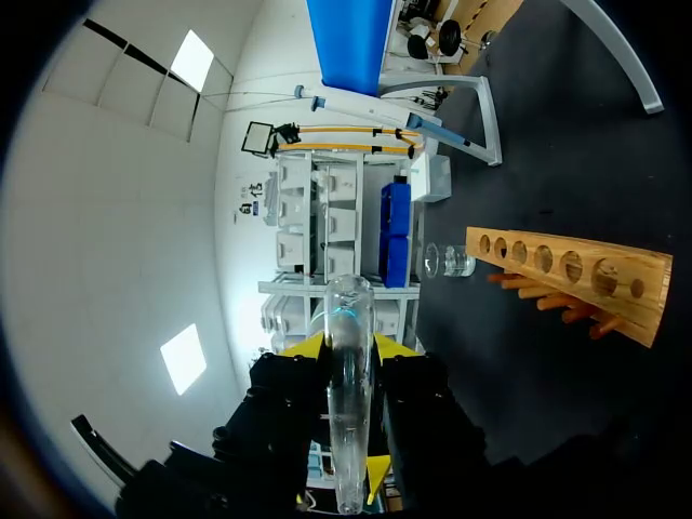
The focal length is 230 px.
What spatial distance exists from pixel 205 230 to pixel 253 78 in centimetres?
205.2

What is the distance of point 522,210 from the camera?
0.24 metres

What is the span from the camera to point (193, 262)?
201.6cm

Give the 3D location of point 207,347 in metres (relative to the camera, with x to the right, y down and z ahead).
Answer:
(-1.713, 1.136, 2.157)

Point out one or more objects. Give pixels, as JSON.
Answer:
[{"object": "glass beaker", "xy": [449, 261]}]

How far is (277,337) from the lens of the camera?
2038 millimetres

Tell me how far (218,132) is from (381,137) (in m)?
1.95

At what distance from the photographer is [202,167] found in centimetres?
200.7

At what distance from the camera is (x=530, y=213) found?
222 mm

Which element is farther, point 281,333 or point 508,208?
point 281,333

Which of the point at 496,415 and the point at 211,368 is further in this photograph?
the point at 211,368

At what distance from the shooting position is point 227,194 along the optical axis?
7.644ft

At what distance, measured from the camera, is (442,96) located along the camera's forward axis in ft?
6.32

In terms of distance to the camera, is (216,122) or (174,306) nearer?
(174,306)

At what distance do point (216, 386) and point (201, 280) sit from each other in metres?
1.43

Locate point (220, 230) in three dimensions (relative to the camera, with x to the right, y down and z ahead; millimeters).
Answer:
(-1555, -258, 2397)

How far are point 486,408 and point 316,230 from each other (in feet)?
7.15

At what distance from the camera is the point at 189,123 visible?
63.48 inches
